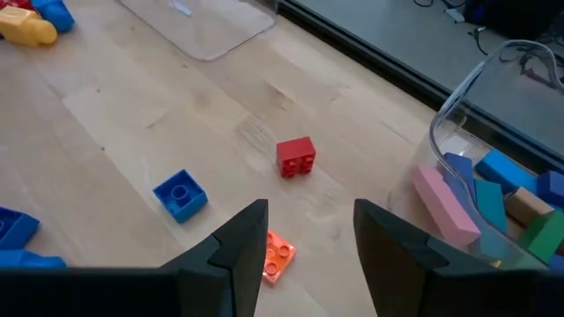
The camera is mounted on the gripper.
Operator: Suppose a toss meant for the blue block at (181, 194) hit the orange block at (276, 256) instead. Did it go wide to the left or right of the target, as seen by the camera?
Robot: Right.
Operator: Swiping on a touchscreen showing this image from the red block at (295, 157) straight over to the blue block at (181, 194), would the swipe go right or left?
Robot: Left.
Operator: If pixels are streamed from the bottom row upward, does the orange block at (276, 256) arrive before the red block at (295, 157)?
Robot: Yes.
